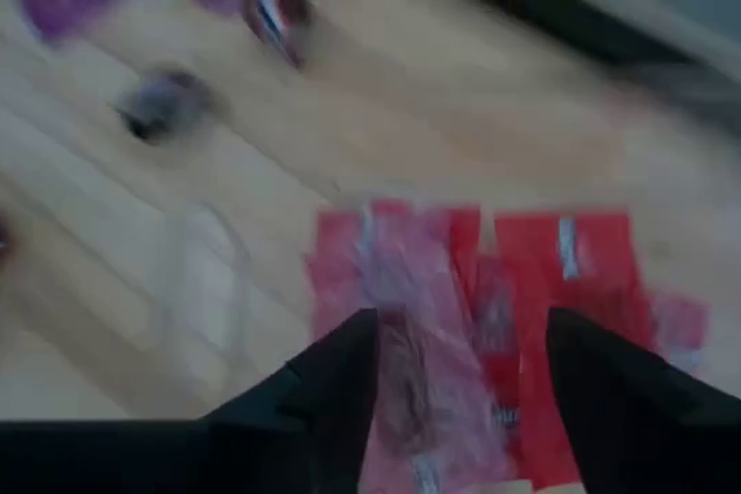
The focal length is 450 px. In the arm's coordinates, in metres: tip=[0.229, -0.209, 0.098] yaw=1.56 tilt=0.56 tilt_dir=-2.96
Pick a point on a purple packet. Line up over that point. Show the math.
Purple packet: pixel (51, 22)
Spot straight below the gripper: (457, 329)
Error right in the picture ≈ -0.236 m
Error up in the picture ≈ 0.177 m
Picture right, in the arm's axes = (cos(yaw), sin(yaw)) = (cos(1.56), sin(1.56)) = (0.011, 1.000)
Picture up, in the arm's axes = (-sin(yaw), cos(yaw)) = (-1.000, 0.011)
Move = error right × picture right + error up × picture up = -0.236 × (0.011, 1.000) + 0.177 × (-1.000, 0.011) = (-0.180, -0.234) m
New position = tip + move = (0.229, -0.209) + (-0.180, -0.234) = (0.049, -0.443) m
Length of the move = √((-0.180)² + (-0.234)²) = 0.295 m
Lined up before moving (within 0.02 m)? 0.295 ≥ 0.02, so no
